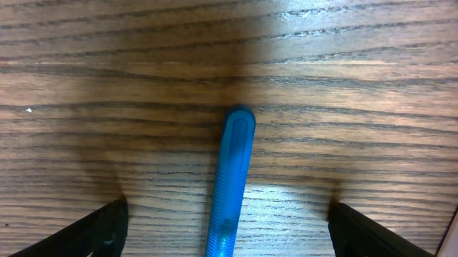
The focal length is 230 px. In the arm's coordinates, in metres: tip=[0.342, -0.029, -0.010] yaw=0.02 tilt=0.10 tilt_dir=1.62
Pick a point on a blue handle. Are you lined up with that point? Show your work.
Blue handle: at (232, 179)
Spot straight below the gripper: (227, 211)
Error right in the image ≈ 0.001 m
Error up in the image ≈ 0.022 m
Image right, in the arm's axes = (cos(yaw), sin(yaw)) = (cos(0.02), sin(0.02)) = (1.000, 0.020)
Image up, in the arm's axes = (-sin(yaw), cos(yaw)) = (-0.020, 1.000)
Move = error right × image right + error up × image up = 0.001 × (1.000, 0.020) + 0.022 × (-0.020, 1.000) = (0.001, 0.022) m
New position = tip + move = (0.342, -0.029) + (0.001, 0.022) = (0.343, -0.007) m
Distance to move = √(0.001² + 0.022²) = 0.022 m
Lined up (within 0.02 m)? 0.022 ≥ 0.02, so no
